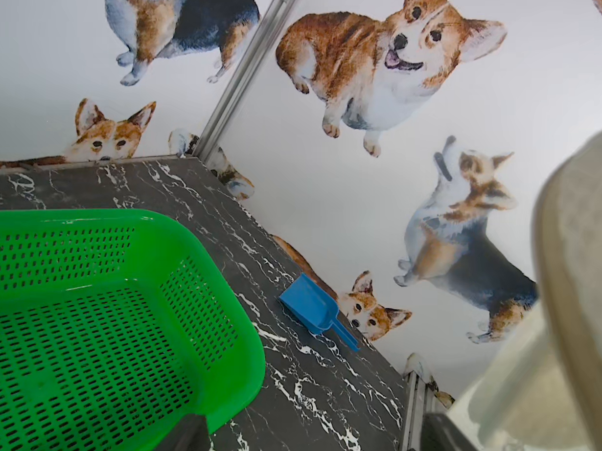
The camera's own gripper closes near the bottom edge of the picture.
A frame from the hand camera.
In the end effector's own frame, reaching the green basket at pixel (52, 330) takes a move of 0.29 m left, 0.15 m down and 0.22 m forward.
